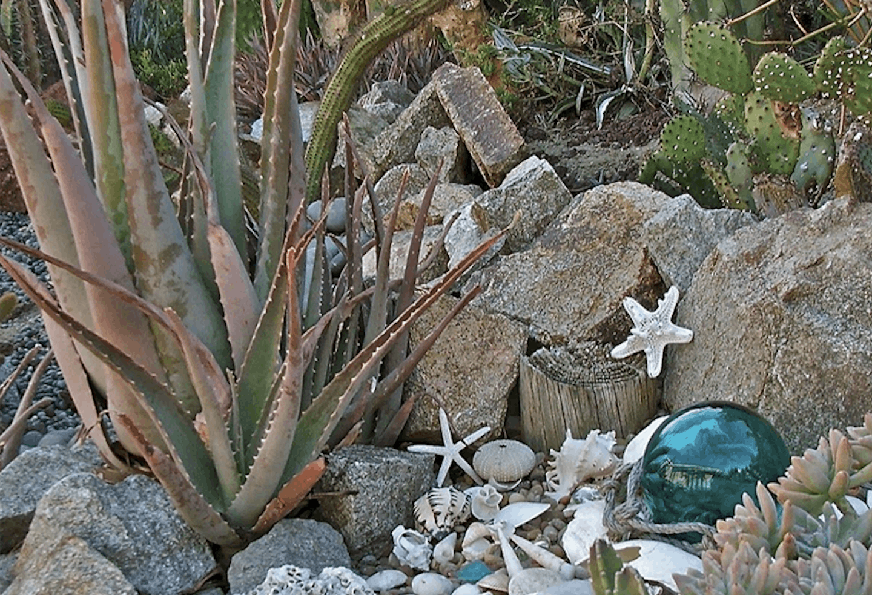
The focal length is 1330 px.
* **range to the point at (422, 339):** 8ft
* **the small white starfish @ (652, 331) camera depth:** 8ft
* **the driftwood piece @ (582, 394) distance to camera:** 8ft
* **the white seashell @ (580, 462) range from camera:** 7ft
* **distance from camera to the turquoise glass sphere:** 6ft
